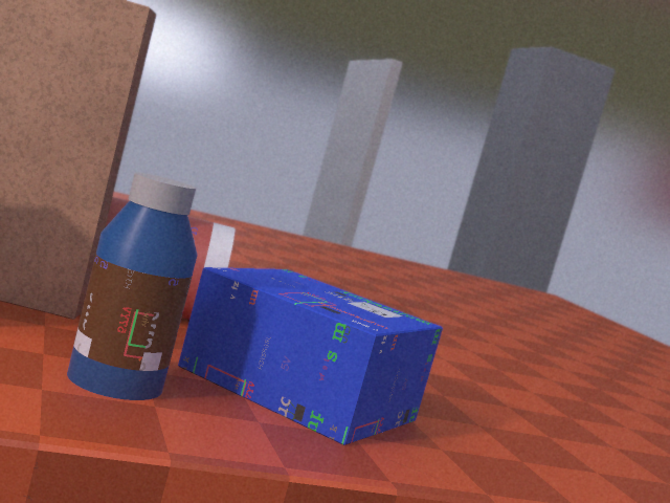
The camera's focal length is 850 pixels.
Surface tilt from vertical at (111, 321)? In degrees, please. 0 deg
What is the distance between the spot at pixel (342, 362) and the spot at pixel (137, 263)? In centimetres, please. 11 cm
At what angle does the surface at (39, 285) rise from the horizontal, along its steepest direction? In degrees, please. 90 deg
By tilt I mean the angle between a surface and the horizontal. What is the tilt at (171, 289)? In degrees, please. 90 deg
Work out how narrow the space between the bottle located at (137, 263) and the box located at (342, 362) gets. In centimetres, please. 3 cm
